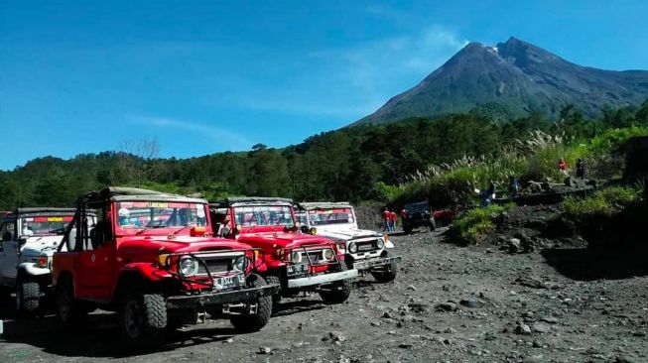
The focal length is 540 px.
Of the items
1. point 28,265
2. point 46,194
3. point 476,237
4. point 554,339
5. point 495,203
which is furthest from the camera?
point 46,194

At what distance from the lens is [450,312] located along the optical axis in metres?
8.34

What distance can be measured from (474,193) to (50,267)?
2114 cm

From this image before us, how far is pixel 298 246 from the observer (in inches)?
351

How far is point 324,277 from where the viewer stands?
879 centimetres

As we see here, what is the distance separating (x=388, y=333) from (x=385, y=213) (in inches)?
895

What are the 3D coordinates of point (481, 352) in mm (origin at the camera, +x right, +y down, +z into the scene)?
(1744, 1892, 5922)

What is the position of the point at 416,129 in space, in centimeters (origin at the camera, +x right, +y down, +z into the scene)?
(1156, -653, 6712)

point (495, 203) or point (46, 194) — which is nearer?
point (495, 203)

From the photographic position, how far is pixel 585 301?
8570 millimetres

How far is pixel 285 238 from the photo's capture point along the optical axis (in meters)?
9.22

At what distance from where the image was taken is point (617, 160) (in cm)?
2519

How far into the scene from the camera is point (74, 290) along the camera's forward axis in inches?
322

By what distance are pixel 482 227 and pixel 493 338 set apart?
37.4 ft

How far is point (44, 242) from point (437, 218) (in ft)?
65.4

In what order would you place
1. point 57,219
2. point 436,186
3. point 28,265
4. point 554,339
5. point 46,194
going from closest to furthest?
point 554,339 < point 28,265 < point 57,219 < point 436,186 < point 46,194

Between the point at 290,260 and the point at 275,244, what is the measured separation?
390mm

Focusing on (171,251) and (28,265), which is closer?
(171,251)

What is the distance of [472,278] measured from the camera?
12.0 meters

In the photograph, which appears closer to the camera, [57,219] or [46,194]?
[57,219]

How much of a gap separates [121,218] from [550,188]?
17.8 metres

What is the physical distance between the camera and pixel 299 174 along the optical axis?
68625 mm

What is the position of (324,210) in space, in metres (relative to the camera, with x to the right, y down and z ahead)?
(0.00, 0.72, 13.23)
